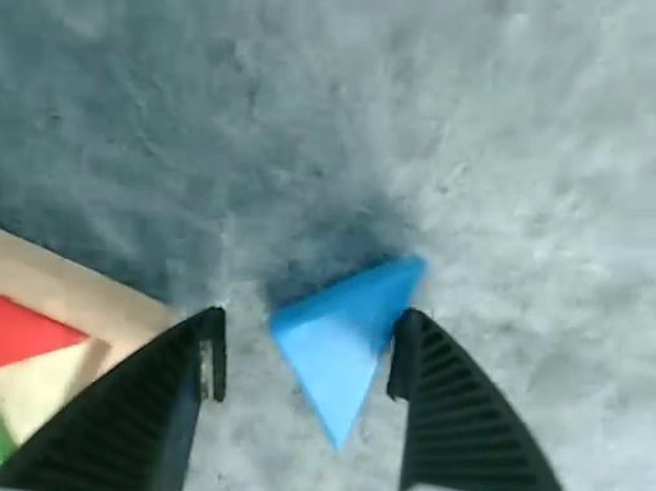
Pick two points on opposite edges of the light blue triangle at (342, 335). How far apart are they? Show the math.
True size ≈ 2.2 cm
Edge pixels: (283, 308), (382, 354)
Apparent size = √((382 - 283)² + (354 - 308)²) = 109 px
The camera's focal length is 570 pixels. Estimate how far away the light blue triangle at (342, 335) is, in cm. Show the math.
Depth = focal length · true size / apparent size = 570 · 2.2 / 109 = 11.5 cm
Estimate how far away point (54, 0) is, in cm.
11.0
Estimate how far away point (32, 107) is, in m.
0.12
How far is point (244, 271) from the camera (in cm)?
12.4
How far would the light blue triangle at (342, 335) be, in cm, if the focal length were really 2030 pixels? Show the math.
Depth = focal length · true size / apparent size = 2030 · 2.2 / 109 = 41.0 cm
